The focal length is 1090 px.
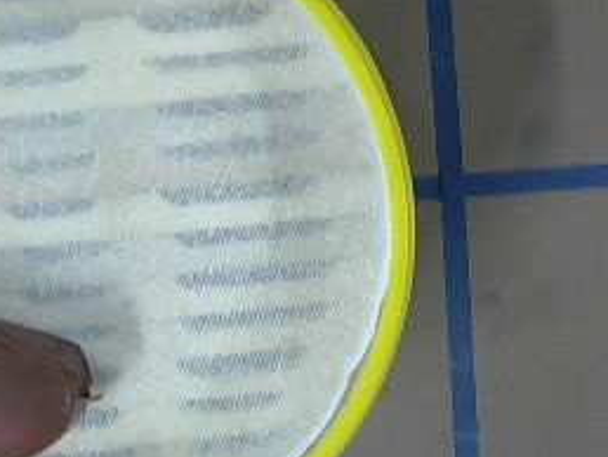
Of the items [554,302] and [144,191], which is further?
[554,302]

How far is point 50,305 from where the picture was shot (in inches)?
14.77

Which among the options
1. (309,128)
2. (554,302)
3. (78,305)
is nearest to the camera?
(309,128)

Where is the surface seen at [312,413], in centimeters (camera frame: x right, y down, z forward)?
(0.3, 6.1, 36.4)

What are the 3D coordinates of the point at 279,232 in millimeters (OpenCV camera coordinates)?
(-8, 1, 361)

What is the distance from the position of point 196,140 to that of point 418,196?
0.112m

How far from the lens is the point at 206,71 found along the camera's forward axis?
354 millimetres

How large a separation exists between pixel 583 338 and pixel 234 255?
16.2cm

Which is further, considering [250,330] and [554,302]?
[554,302]

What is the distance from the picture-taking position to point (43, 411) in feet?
1.199

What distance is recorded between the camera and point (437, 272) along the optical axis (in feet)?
1.452

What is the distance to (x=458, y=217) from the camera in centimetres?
43.8

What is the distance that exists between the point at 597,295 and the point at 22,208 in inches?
8.89

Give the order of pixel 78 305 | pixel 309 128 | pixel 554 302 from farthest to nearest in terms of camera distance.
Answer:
pixel 554 302 → pixel 78 305 → pixel 309 128

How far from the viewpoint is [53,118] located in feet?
1.197

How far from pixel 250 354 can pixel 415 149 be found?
11.6 centimetres

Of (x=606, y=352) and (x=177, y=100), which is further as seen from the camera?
(x=606, y=352)

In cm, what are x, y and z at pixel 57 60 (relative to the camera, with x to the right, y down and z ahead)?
(-7.9, -5.5, 36.0)

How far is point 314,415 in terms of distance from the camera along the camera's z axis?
1.193 feet

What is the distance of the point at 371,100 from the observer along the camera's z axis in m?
0.325

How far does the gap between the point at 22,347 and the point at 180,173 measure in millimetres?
76

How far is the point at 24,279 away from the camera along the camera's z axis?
0.375 m

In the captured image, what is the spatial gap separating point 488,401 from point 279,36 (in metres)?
0.189
